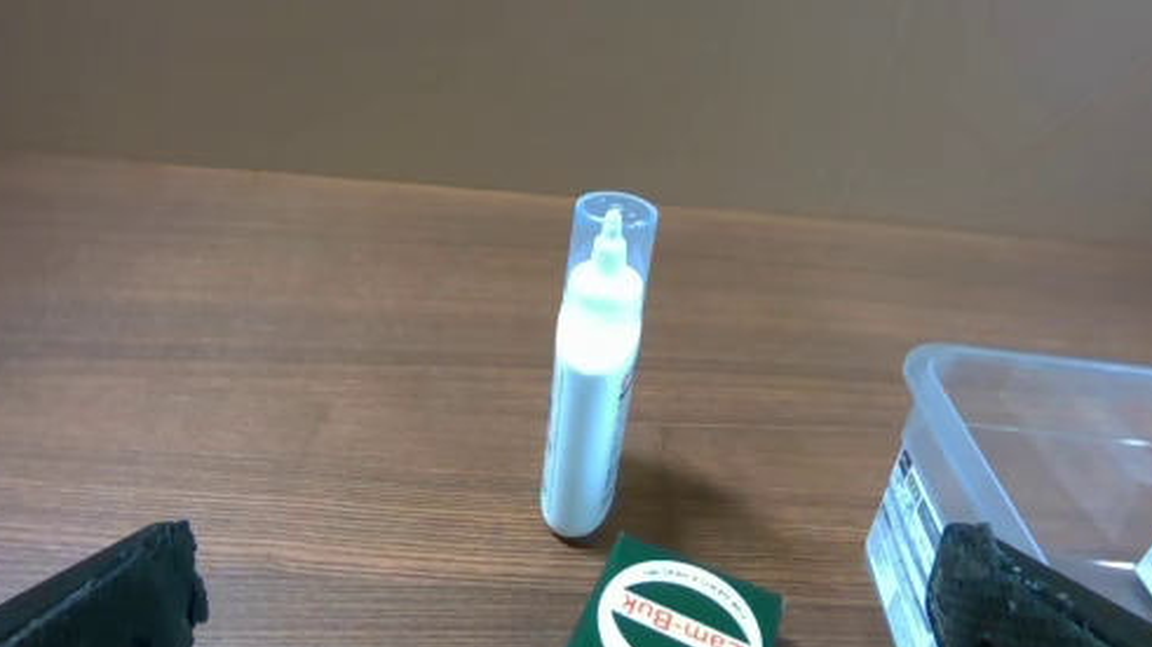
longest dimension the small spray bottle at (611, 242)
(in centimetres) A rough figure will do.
14
